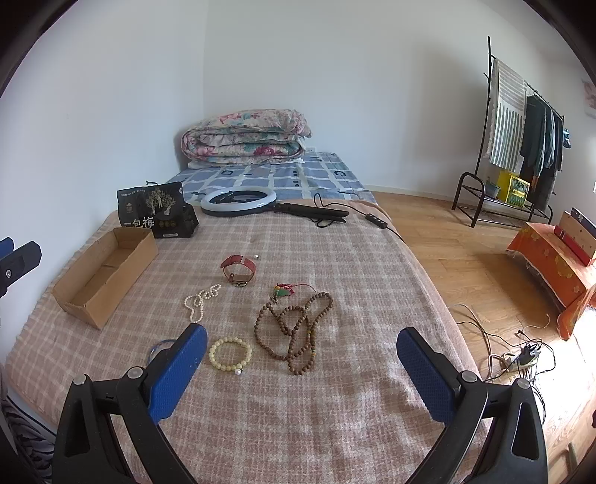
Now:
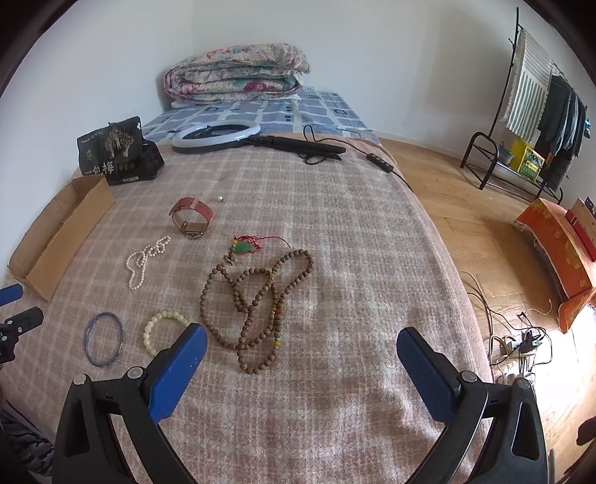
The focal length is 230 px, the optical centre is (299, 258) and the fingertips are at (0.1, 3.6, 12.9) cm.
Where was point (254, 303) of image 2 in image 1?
[296, 328]
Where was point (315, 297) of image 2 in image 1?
[336, 323]
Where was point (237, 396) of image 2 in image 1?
[288, 390]
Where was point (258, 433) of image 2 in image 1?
[305, 415]
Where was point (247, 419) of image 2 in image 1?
[296, 406]
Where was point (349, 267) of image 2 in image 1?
[358, 302]
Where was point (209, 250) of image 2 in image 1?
[255, 295]
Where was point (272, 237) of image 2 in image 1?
[301, 284]
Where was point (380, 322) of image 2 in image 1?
[383, 337]
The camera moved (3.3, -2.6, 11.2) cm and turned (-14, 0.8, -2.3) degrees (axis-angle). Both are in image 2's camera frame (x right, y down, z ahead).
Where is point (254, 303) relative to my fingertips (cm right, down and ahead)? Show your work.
Same point in image 1: (296, 328)
Lens distortion: small
Without the rotation = (296, 328) rotated by (14, -0.8, 2.3) degrees = (291, 270)
Disparity in x = 291 − 254 = 37 px
Pixels from centre = 291 − 299 = -8 px
Depth = (focal length × move right − pixels from centre × move ahead) / disparity = (230 × 3.3 − (-8) × 11.2) / 37 = (759 − (-89.6)) / 37 = 848.6 / 37 = 22.9 cm
Right of the camera ≈ -4.6 cm
Down from the camera ≈ 4.6 cm
Offset = (right, down, depth) − fingertips = (-4.6, 4.6, 22.9) − (0.1, 3.6, 12.9) = (-4.7, 1.0, 10.0) cm
Is that point where the fingertips would close? no
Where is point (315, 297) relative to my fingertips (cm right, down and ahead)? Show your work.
Same point in image 1: (336, 323)
Lens distortion: too large to triangulate
Depth by eye ≈ 25.1 cm
Right of the camera = (x − centre x) × depth / focal length = (315 − 299) × 25.1 / 230 = 1.7 cm
Down from the camera = (y − centre y) × depth / focal length = (297 − 258) × 25.1 / 230 = 4.3 cm
Offset = (right, down, depth) − fingertips = (1.7, 4.3, 25.1) − (0.1, 3.6, 12.9) = (1.6, 0.7, 12.2) cm
Is that point where the fingertips would close? no
